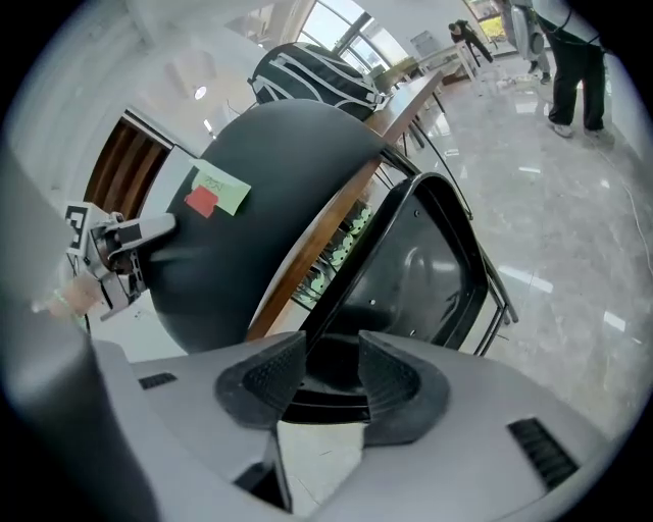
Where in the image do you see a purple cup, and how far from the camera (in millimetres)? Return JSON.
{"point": null, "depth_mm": null}
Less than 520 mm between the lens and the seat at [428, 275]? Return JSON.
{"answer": true}
